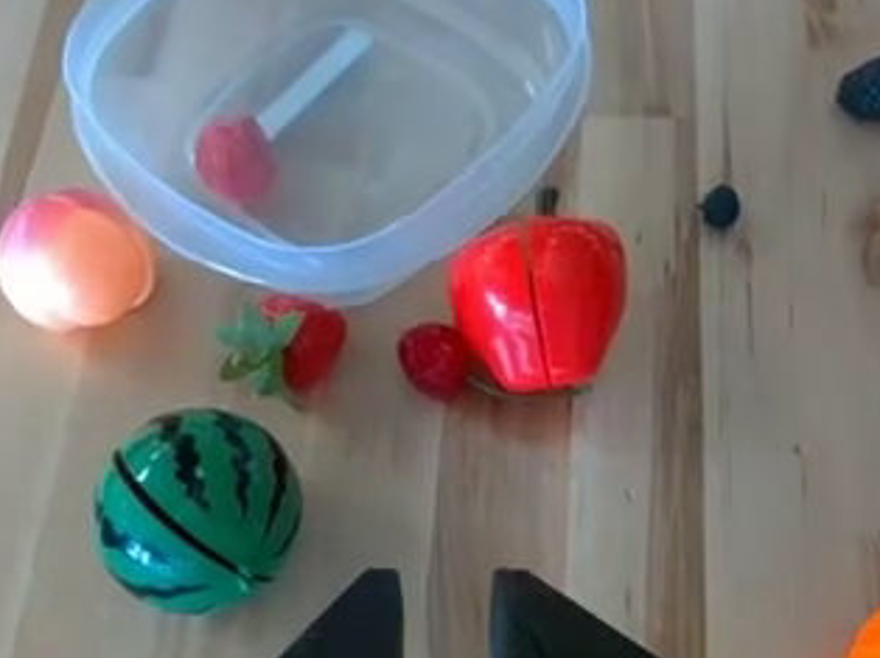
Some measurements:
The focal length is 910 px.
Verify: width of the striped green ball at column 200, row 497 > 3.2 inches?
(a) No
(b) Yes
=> (a) No
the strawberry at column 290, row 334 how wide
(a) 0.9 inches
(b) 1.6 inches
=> (b) 1.6 inches
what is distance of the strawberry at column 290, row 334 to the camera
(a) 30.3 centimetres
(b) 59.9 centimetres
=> (a) 30.3 centimetres
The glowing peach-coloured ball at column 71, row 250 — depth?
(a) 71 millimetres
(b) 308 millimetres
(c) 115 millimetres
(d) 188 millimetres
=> (b) 308 millimetres
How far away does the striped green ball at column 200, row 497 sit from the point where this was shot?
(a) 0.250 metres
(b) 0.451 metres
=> (a) 0.250 metres
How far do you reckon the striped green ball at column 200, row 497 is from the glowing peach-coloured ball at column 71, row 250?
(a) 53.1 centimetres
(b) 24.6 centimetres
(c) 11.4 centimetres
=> (c) 11.4 centimetres
